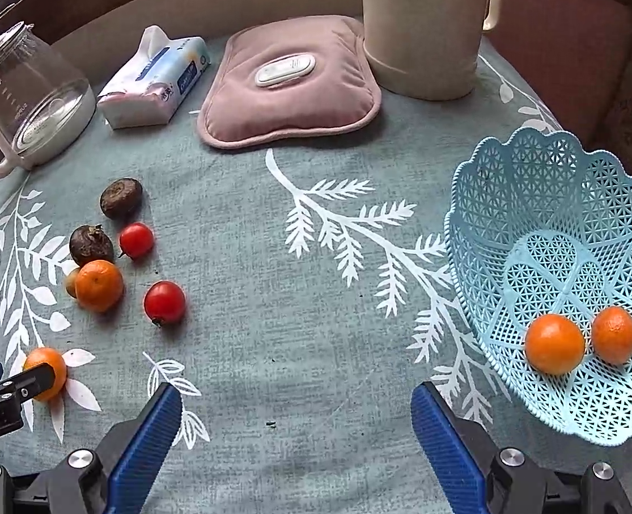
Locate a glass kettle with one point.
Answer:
[25, 95]

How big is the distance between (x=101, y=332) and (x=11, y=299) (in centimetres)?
15.1

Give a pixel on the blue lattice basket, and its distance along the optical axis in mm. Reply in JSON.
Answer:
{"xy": [552, 197], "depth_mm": 230}

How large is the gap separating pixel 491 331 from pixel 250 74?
313 mm

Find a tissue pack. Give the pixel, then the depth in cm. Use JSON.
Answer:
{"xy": [154, 80], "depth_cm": 31.4}

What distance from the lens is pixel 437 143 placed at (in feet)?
0.920

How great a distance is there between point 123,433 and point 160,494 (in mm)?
144

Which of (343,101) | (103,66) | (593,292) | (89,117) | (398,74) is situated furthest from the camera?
(103,66)

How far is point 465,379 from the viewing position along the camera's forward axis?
0.191 m

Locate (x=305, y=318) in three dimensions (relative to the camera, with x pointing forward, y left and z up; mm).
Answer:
(221, 7, -39)

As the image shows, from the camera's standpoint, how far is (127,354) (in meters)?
0.221

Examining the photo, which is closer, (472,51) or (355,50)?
(472,51)

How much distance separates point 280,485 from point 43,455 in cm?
20.1

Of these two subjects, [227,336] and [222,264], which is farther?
[222,264]

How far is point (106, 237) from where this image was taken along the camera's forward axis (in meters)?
0.257

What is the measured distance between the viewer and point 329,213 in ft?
0.838

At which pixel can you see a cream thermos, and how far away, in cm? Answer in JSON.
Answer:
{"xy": [425, 9], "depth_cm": 24.2}

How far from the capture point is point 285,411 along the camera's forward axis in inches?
7.63

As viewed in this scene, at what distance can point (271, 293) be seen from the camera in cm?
23.2

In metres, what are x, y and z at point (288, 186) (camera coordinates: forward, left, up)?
(0.271, 0.021, 0.056)

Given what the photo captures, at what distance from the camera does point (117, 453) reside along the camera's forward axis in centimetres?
7.0
